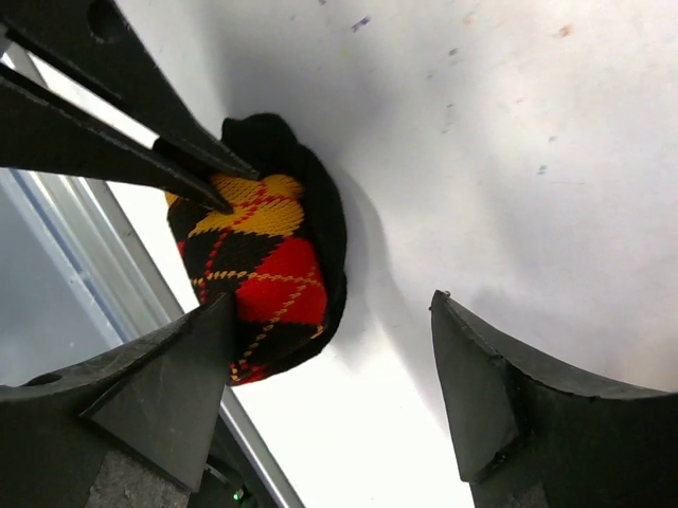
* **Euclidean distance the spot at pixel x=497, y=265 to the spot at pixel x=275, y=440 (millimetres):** 199
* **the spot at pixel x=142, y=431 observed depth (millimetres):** 83
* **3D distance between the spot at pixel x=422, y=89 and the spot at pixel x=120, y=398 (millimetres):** 123
